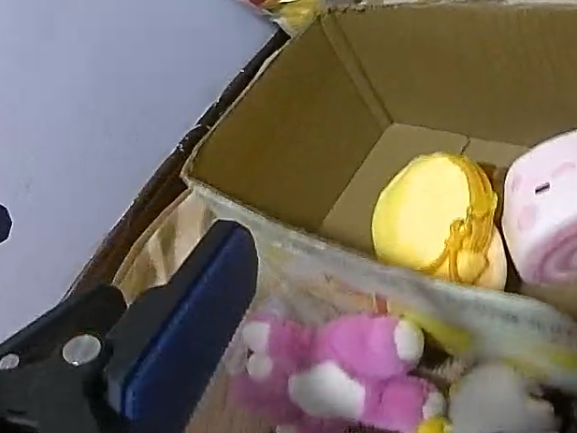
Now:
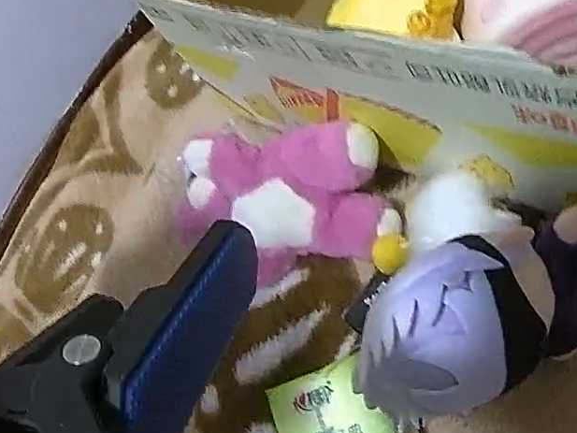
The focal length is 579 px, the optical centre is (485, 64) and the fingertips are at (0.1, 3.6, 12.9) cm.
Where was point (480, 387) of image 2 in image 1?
out of view
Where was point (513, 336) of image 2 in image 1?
out of view
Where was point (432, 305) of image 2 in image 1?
out of view
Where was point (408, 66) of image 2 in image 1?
[447, 298]
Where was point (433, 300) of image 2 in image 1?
out of view
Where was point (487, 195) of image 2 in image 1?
[522, 386]
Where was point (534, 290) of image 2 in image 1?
out of view
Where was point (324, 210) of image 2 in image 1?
[374, 393]
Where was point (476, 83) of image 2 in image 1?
[508, 318]
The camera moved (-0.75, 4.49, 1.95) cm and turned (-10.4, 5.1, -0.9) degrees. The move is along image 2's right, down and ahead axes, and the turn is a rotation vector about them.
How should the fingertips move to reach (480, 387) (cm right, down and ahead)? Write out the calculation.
In image 1: out of view, so can't triangulate
Estimated depth ≈ 16.0 cm
Right of the camera ≈ -0.2 cm
Down from the camera ≈ 10.0 cm
Offset = (right, down, depth) - fingertips = (-0.2, 10.0, 16.0) - (0.1, 3.6, 12.9) = (-0.3, 6.4, 3.1) cm
Would closing now pinch that exact spot? no
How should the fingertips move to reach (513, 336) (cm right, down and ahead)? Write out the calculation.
In image 1: out of view, so can't triangulate
Estimated depth ≈ 16.2 cm
Right of the camera ≈ 0.8 cm
Down from the camera ≈ 8.3 cm
Offset = (right, down, depth) - fingertips = (0.8, 8.3, 16.2) - (0.1, 3.6, 12.9) = (0.7, 4.7, 3.3) cm
Would closing now pinch that exact spot? no
